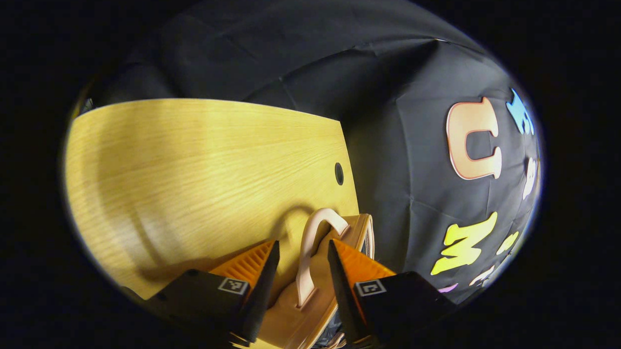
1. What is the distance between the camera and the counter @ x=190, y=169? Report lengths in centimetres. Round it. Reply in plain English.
The camera is 9 cm from the counter @ x=190, y=169.
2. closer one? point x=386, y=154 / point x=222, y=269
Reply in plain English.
Closer: point x=222, y=269
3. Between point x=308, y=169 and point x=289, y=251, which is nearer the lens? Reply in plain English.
Point x=289, y=251 sits closer.
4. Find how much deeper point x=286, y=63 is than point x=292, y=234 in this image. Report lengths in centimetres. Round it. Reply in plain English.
My estimate is 17 cm.
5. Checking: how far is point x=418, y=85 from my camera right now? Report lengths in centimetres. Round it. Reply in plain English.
29 cm or so.
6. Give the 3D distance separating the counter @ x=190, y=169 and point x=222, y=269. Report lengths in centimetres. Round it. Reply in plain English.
That's roughly 8 cm.
